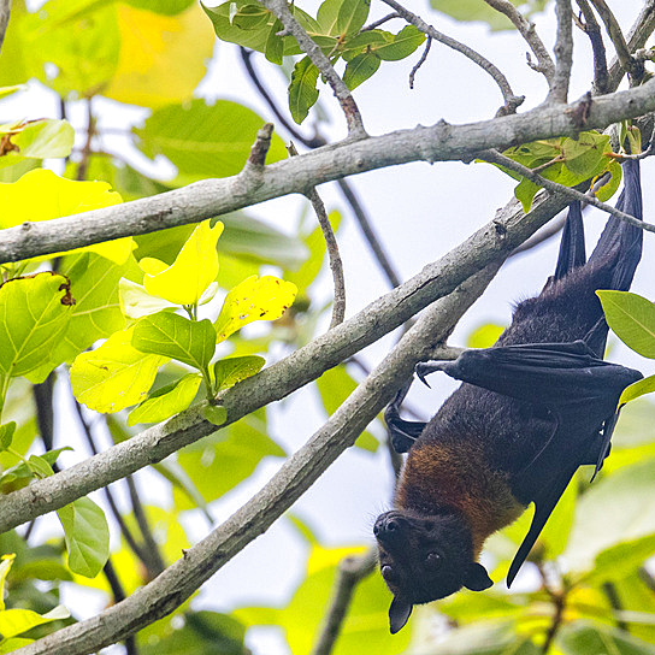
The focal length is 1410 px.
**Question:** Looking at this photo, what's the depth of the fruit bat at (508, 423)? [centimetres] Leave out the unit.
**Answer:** 92.8

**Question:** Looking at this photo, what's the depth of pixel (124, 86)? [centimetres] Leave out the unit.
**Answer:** 109.8

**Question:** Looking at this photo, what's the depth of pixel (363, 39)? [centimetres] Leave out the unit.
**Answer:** 76.1

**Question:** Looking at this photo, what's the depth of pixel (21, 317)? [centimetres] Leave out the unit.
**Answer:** 77.3

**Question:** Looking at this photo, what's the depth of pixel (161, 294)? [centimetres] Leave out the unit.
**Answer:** 73.5

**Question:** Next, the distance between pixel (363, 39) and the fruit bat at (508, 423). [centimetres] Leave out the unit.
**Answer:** 28.5

